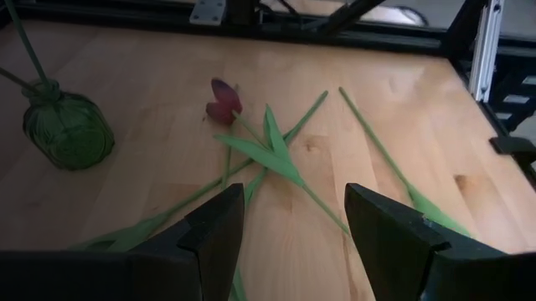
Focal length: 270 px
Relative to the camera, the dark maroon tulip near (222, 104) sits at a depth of 30.7 centimetres.
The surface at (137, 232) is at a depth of 23.7 centimetres.
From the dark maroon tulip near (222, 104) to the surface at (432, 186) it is 25.2 centimetres.
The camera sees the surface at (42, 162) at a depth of 27.8 centimetres.
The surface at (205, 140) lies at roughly 31.5 centimetres from the camera.
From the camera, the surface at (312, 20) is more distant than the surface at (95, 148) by 20.2 centimetres.
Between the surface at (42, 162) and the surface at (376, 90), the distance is 42.3 centimetres.
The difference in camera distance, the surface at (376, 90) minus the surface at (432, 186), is 9.8 centimetres.
